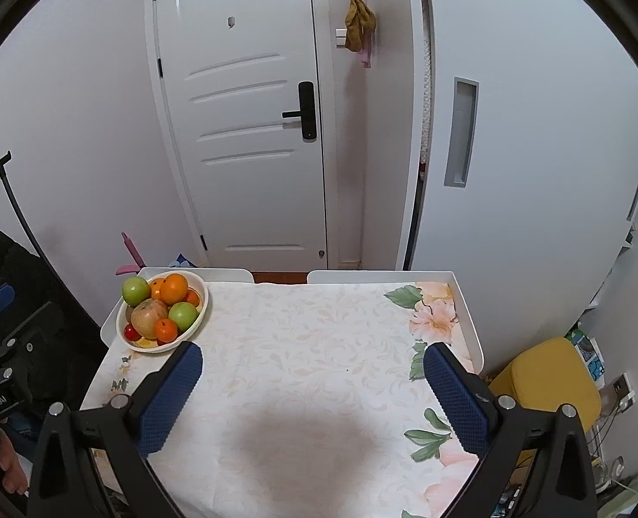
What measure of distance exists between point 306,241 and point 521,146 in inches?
48.14

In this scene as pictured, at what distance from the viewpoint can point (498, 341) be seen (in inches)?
28.67

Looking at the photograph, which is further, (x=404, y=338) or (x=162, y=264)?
(x=162, y=264)

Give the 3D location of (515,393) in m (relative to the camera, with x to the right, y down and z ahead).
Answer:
(0.597, 0.394, 0.549)

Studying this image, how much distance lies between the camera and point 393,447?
0.252 m

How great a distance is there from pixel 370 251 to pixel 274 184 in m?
0.594

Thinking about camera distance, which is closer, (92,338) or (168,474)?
(168,474)

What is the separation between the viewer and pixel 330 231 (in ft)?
4.679

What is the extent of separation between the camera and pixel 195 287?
47.5 centimetres

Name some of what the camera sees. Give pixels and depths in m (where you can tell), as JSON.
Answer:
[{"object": "yellow stool", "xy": [546, 385]}, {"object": "table", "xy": [310, 328], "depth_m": 0.409}, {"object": "wardrobe", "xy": [524, 149]}]

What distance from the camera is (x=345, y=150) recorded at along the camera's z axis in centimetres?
113.8

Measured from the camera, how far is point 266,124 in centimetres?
107.7

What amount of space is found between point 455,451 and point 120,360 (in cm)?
54.2

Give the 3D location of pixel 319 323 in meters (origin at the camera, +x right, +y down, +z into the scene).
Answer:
(0.001, 0.105, 0.417)

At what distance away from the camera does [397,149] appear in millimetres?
482

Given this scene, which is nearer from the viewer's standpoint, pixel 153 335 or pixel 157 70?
pixel 153 335

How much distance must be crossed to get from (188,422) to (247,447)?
0.092m

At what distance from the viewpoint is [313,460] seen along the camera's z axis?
0.807ft
